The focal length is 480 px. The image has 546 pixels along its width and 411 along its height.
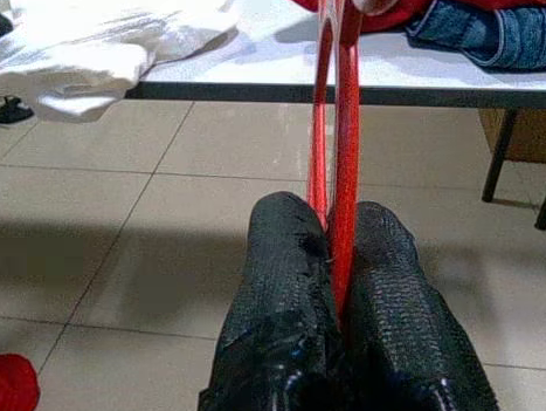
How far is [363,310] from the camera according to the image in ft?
0.208

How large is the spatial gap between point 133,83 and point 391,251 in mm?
321

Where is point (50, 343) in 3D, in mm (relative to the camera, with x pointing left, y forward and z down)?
(463, 1011, 287)

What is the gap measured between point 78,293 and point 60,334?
0.350 feet

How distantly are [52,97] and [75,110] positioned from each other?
20 mm

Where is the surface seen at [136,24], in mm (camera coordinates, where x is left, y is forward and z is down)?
(108, 366, -143)

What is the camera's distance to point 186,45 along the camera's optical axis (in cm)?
38.8

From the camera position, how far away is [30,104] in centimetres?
34.0

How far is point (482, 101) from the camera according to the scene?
1.064 feet

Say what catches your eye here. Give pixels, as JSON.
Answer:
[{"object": "red bar", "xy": [338, 135]}]

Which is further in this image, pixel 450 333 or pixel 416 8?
pixel 416 8

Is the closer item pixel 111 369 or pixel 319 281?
pixel 319 281

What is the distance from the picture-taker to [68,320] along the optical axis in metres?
1.052

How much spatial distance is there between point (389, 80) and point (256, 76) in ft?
0.329

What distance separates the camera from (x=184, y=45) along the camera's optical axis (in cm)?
38.7

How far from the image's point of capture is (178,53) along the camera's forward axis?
387 millimetres

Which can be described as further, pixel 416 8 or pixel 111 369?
pixel 111 369

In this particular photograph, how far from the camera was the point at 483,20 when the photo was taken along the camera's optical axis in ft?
1.113
